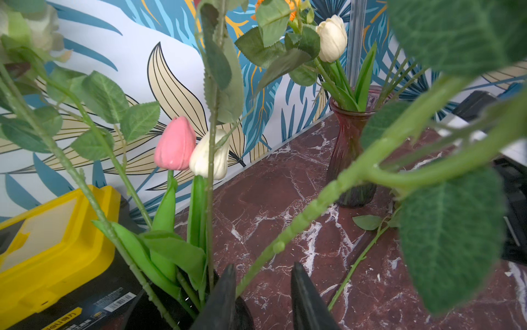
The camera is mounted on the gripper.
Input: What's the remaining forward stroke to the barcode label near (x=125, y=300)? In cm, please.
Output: The axial distance from the jaws to the barcode label near (x=125, y=300) is 12.3 cm.
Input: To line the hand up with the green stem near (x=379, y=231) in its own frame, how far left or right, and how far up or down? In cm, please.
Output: In the gripper frame, pointing the fingers straight at the green stem near (x=379, y=231) calls for a shift of 22.2 cm right and 17.8 cm down.
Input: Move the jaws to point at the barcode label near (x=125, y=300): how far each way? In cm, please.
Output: The sideways and vertical offset from the gripper's axis to the barcode label near (x=125, y=300) is 23.9 cm left and 25.3 cm down.
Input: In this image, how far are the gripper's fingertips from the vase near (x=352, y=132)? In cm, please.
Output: The gap from the gripper tips to the vase near (x=352, y=132) is around 28.2 cm.
